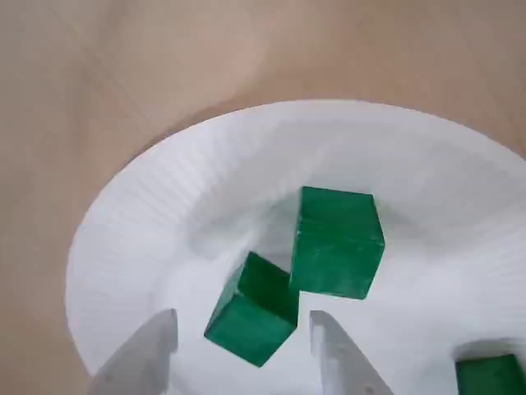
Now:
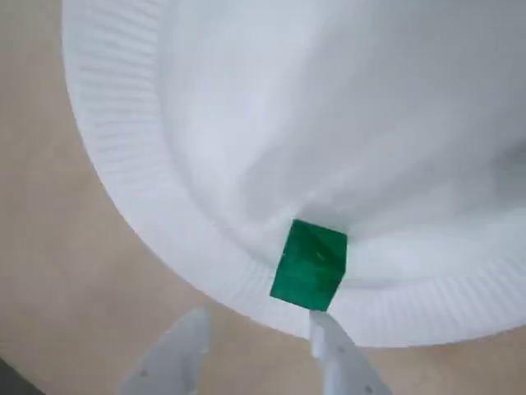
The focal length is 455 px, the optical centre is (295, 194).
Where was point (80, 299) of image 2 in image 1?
out of view
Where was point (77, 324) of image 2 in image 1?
out of view
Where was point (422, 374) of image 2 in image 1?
out of view
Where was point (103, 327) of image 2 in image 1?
out of view
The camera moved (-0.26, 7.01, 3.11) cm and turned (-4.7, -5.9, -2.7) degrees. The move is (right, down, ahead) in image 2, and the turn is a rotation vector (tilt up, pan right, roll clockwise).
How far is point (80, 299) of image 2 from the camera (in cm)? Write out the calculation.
In image 1: out of view, so can't triangulate
Depth ~ 25.4 cm
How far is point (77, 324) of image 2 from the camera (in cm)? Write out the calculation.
In image 1: out of view, so can't triangulate
Depth ~ 26.9 cm
